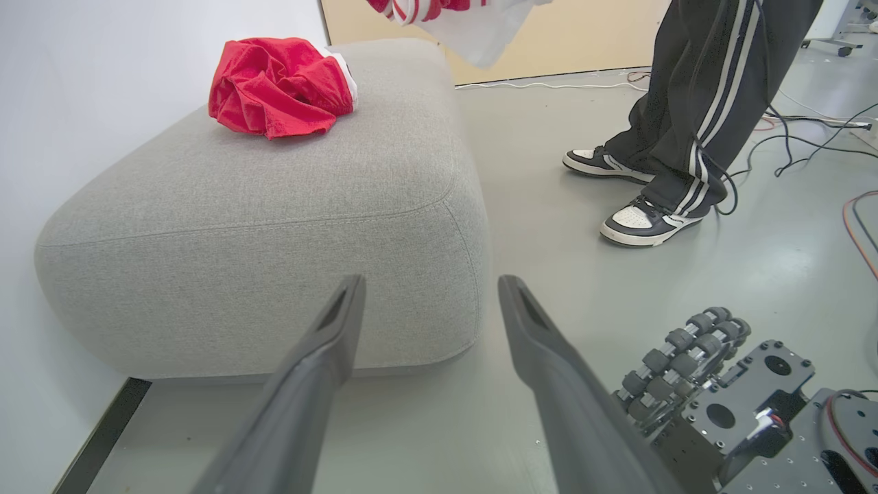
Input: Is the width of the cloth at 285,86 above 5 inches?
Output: Yes.
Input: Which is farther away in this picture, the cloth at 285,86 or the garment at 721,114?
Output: The garment.
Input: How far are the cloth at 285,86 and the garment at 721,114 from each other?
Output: 27.7 inches.
